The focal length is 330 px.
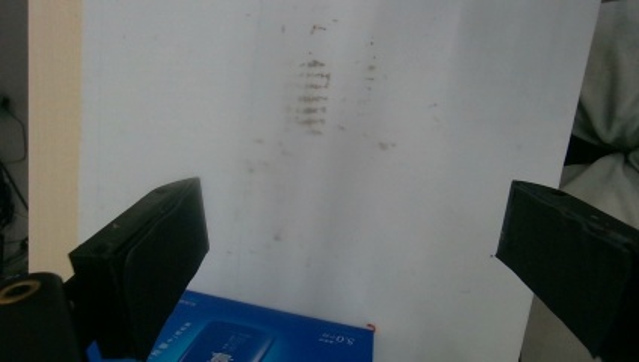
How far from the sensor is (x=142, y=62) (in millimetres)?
345

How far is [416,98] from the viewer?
30.5 centimetres

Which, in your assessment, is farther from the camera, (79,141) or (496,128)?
(79,141)

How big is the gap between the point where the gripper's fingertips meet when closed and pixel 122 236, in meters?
0.069

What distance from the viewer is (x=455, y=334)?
12.68 inches

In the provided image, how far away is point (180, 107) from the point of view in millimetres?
344

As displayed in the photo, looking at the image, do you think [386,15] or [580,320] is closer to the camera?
[580,320]

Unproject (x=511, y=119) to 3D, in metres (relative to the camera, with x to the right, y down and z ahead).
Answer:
(0.175, -0.055, 0.294)

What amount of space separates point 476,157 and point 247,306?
275mm

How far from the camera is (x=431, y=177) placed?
310mm

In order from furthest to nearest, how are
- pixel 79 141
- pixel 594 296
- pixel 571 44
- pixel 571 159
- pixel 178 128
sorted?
pixel 571 159, pixel 79 141, pixel 178 128, pixel 571 44, pixel 594 296

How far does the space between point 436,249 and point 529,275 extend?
0.245 m

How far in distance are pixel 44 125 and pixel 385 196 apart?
416mm

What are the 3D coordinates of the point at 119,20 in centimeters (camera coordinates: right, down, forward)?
(-21.1, -17.1, 34.4)

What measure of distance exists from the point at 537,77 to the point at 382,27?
0.145 meters

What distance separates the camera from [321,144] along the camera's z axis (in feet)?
1.060

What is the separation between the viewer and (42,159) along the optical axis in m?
0.401

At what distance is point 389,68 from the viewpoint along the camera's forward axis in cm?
30.6

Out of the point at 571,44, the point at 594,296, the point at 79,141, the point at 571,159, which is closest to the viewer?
the point at 594,296

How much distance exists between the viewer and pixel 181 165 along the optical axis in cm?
35.0

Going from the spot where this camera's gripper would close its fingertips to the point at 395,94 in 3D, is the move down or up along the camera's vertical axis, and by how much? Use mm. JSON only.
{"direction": "up", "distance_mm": 88}

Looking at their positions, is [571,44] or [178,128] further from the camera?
[178,128]

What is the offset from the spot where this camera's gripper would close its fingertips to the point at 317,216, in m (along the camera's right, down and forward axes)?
(-0.012, 0.030, 0.219)

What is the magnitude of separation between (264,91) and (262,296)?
0.215 meters

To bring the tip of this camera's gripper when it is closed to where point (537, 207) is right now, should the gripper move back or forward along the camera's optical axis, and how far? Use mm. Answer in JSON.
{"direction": "back", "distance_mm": 33}

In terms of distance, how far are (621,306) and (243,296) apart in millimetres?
340

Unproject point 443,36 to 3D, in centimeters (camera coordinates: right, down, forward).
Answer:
(11.4, -13.1, 29.6)
